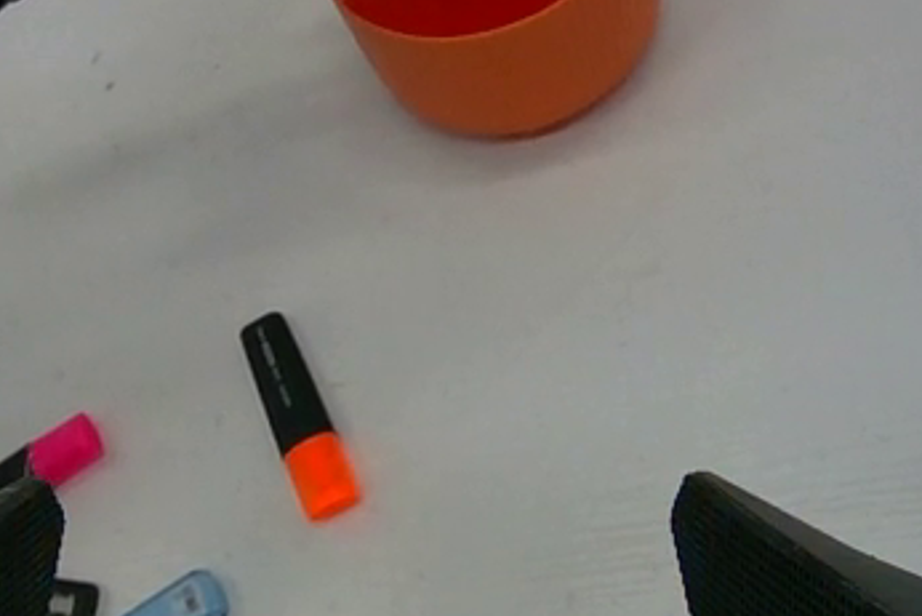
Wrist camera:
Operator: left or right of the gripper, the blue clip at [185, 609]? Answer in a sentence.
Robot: Measured against the claw, the blue clip at [185, 609] lies left.
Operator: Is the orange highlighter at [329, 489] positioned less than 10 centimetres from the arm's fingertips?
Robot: no
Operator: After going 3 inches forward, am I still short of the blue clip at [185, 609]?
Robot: yes
